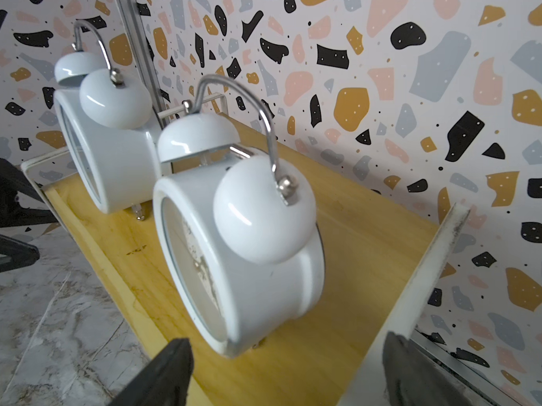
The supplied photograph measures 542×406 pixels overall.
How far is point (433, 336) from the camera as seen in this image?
47.6 cm

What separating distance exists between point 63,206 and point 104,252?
7.0 cm

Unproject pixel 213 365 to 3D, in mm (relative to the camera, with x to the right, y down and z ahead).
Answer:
(-29, 79, 141)

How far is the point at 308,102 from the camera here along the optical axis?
16.93 inches

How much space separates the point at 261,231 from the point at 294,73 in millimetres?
393

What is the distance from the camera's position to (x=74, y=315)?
20.53 inches

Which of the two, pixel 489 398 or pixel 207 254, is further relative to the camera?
pixel 489 398

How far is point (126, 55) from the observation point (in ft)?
2.241

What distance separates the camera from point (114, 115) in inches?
6.11

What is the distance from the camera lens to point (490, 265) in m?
0.344

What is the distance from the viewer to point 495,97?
261 millimetres

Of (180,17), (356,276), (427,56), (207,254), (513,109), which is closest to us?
(207,254)

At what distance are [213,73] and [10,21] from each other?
382 millimetres

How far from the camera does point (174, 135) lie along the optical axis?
0.119 meters

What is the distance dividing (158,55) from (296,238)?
73.5 cm

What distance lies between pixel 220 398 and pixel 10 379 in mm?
529

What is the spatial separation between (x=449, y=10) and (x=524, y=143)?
0.152 meters

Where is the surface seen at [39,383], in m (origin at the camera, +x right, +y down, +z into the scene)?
(-0.361, 0.264, 0.444)

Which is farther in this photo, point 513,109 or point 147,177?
point 513,109

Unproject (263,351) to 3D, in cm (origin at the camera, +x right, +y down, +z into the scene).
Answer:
(-0.3, 7.5, 14.5)

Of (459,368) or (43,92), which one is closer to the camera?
(459,368)

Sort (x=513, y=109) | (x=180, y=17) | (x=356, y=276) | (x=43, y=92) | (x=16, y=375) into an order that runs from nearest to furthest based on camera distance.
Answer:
(x=356, y=276) → (x=513, y=109) → (x=16, y=375) → (x=180, y=17) → (x=43, y=92)

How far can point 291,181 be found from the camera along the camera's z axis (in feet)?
0.299
